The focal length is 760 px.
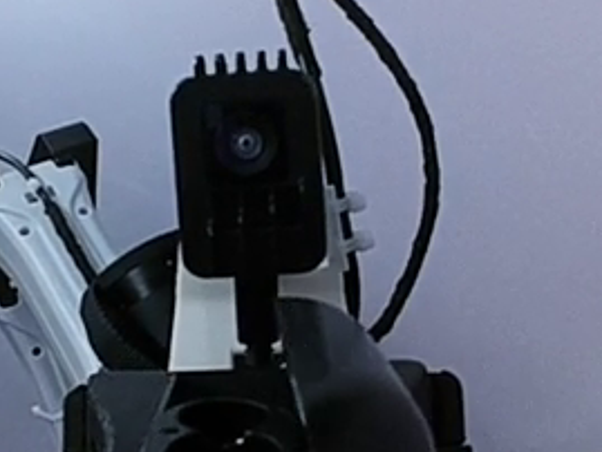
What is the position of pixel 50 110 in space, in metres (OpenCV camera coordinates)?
(-0.238, -0.110, 0.691)

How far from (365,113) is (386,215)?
96 mm

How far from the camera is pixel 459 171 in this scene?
70.1cm

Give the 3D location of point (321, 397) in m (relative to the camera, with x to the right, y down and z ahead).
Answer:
(0.003, 0.024, 0.104)

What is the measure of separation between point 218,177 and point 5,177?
28.7 cm

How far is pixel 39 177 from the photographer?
0.430 meters

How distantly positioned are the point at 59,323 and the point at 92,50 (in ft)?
1.272

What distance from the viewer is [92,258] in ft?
1.357

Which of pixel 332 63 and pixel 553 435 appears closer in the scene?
pixel 332 63

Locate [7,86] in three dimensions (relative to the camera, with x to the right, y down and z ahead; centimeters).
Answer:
(-28.2, -13.5, 68.7)

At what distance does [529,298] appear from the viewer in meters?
0.715

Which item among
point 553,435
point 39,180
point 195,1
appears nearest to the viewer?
point 39,180

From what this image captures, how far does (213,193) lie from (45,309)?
0.746 feet

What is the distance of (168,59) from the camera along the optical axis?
686mm

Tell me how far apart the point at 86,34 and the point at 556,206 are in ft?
1.565

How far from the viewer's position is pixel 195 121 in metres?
0.180

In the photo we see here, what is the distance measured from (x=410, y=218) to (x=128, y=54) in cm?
30.3

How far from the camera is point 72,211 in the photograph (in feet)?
1.400

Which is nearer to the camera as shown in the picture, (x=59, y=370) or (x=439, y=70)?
(x=59, y=370)

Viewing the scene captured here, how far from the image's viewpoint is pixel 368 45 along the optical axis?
685 mm

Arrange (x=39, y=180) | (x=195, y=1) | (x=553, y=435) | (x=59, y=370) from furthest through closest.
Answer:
(x=553, y=435)
(x=195, y=1)
(x=39, y=180)
(x=59, y=370)

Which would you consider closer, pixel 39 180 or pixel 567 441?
pixel 39 180

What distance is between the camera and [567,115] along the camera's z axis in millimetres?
695
